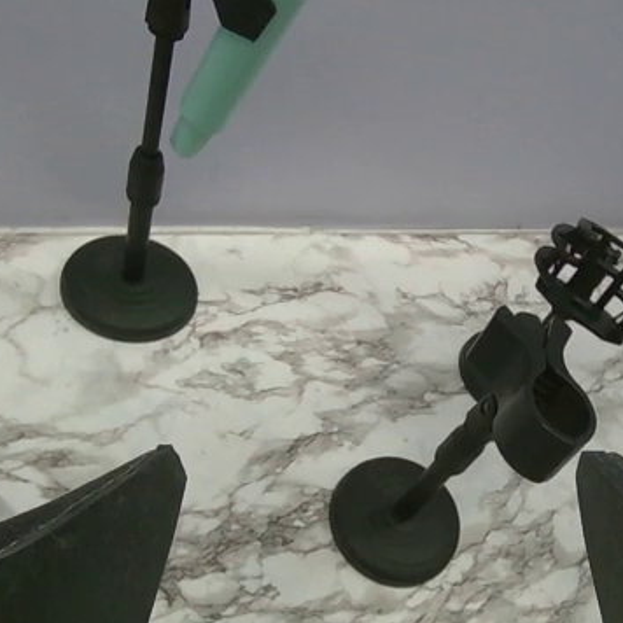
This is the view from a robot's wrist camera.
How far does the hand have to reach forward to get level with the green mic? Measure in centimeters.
32.1 cm.
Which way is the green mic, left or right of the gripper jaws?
Left.
